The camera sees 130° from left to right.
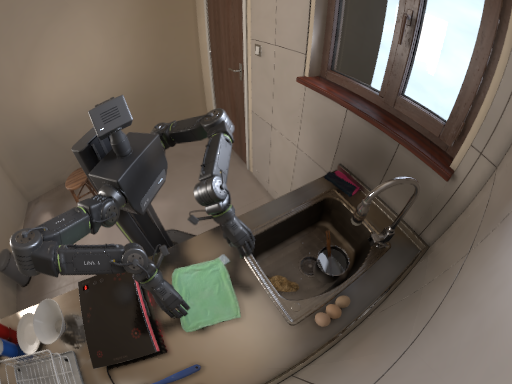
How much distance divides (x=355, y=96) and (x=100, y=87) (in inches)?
97.33

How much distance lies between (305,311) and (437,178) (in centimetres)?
69.0

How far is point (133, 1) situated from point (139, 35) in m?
0.404

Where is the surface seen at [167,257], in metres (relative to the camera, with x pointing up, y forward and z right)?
(-0.256, 0.807, -0.346)

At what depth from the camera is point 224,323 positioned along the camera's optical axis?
0.647 m

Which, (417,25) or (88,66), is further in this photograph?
(88,66)

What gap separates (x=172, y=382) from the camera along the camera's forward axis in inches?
19.42

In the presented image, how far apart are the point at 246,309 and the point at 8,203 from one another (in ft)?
10.143

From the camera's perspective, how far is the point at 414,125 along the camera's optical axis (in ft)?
2.446

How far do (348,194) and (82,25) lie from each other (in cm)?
274.2

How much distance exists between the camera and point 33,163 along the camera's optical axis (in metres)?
1.798

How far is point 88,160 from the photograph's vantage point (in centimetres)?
65.8

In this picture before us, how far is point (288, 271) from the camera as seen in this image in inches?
38.16

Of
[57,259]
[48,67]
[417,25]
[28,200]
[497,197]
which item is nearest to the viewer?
[497,197]

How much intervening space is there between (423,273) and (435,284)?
0.221 m

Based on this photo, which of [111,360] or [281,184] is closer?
[111,360]

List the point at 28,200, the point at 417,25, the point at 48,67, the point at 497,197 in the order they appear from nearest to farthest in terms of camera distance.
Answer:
the point at 497,197 < the point at 417,25 < the point at 48,67 < the point at 28,200

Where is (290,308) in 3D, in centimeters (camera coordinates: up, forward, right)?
(-39.2, 68.2, 11.6)

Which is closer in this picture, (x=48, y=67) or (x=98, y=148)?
(x=98, y=148)

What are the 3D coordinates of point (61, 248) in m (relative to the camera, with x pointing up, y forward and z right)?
(-0.127, 0.360, -0.437)

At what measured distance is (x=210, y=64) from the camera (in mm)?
2111

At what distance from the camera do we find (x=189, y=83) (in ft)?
8.069

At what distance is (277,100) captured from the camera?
4.582ft
